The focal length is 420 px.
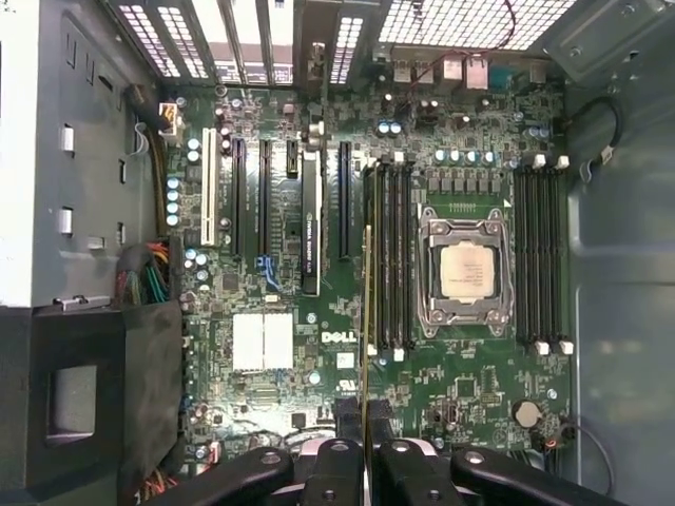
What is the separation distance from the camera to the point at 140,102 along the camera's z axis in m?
0.253

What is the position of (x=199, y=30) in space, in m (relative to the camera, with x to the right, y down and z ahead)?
(-0.083, -0.137, 0.249)

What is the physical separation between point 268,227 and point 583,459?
310mm

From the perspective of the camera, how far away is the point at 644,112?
10.74 inches

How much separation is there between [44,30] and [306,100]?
0.608 ft

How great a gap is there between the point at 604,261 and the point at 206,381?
312 mm

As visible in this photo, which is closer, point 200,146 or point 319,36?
point 319,36

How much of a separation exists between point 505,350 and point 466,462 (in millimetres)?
253

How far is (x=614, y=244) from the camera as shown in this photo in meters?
0.301

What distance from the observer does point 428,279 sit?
328mm

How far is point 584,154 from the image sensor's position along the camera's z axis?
0.328 m

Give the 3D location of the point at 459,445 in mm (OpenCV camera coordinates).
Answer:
(97, 149, 330)

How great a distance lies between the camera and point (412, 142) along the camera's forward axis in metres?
0.335

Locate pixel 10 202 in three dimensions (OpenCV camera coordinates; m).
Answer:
(-0.133, -0.022, 0.167)

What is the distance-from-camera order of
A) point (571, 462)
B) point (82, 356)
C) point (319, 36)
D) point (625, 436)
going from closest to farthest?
point (82, 356), point (319, 36), point (625, 436), point (571, 462)

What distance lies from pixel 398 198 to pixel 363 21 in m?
0.132

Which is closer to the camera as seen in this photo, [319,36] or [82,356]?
[82,356]

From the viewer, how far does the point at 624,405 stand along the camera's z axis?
290 millimetres

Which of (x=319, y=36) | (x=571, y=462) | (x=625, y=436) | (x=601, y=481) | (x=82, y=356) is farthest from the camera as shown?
(x=571, y=462)

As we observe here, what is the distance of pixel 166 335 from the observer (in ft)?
0.838

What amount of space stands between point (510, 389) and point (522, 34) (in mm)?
267

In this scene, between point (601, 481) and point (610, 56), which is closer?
point (610, 56)

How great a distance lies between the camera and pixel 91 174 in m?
0.217
